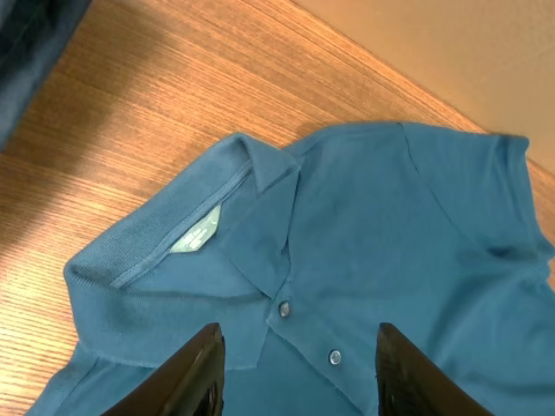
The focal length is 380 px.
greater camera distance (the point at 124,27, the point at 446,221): the point at 446,221
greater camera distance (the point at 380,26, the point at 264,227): the point at 380,26
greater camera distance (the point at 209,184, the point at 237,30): the point at 237,30
